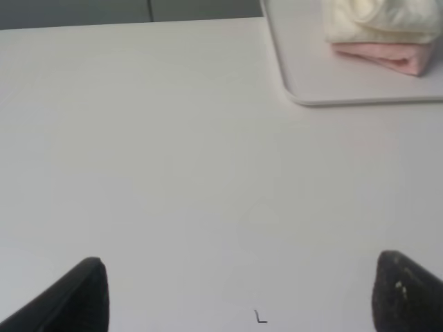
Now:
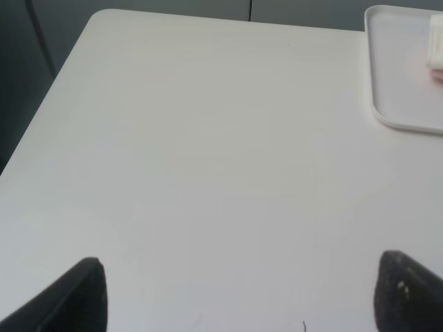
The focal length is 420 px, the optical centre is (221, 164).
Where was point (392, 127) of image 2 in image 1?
[306, 105]
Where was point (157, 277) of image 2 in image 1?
hidden
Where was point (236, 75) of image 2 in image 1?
[147, 80]
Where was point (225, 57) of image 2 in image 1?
[133, 64]
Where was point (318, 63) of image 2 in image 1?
[226, 55]
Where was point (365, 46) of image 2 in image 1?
[267, 31]
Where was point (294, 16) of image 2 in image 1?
[195, 11]
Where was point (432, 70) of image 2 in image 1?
[333, 44]
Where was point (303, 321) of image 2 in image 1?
[254, 310]
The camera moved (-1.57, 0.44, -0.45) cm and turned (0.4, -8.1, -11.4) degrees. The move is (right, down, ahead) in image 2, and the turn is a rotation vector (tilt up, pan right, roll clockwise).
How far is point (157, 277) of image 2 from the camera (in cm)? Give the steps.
In image 1: hidden, so can't triangulate
Estimated depth ≈ 39.4 cm
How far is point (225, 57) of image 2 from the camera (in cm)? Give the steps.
In image 1: (133, 64)
Lens distortion: small
Without the rotation = (133, 64) rotated by (-0.4, 8.1, 11.4) degrees = (214, 59)
Shift in x = 214 - 225 = -11 px
Pixels from centre = 214 - 221 = -7 px
Depth = (focal length * move right - pixels from centre * move ahead) / shift = (420 * (-1.57) - (-7) * (-0.45)) / (-11) = (-659.4 - 3.15) / (-11) = -662.55 / (-11) = 60.2 cm
